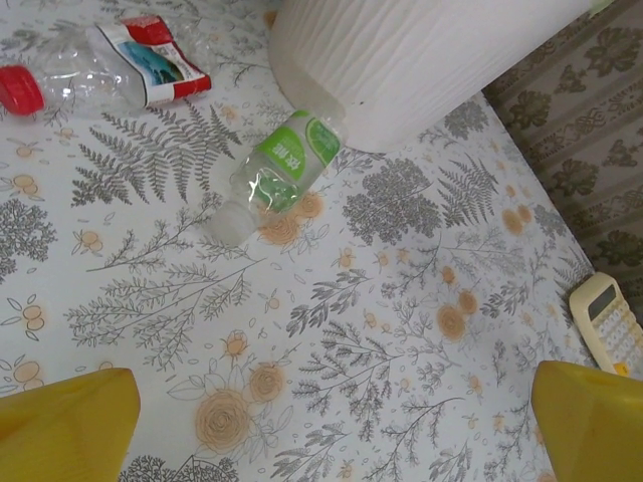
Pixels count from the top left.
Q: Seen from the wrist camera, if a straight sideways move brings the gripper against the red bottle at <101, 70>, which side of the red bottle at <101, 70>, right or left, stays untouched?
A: left
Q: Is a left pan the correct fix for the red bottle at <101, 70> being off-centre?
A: yes
